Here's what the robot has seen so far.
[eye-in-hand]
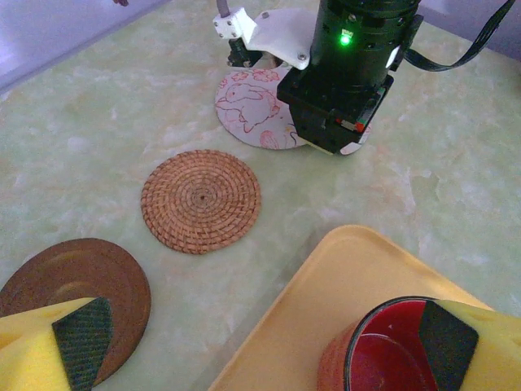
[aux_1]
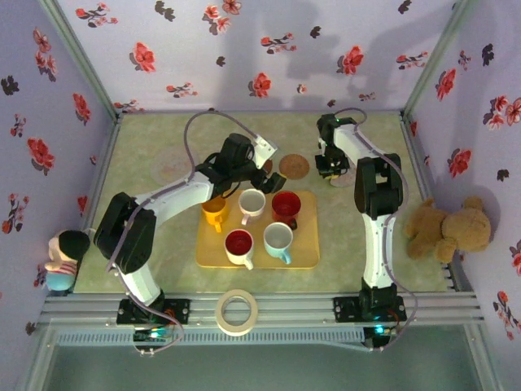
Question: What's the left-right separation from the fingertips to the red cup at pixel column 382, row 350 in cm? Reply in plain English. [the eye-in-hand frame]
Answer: Roughly 8.5 cm right for the red cup at pixel column 382, row 350.

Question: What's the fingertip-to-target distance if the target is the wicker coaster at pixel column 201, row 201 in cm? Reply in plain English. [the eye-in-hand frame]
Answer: 20.3 cm away.

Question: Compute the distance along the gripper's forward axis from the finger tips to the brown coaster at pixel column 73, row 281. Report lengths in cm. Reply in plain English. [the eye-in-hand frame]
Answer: 10.8 cm from the fingertips.

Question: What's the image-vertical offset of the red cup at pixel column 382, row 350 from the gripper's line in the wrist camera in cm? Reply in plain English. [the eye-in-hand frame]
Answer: Offset is 13.6 cm down.

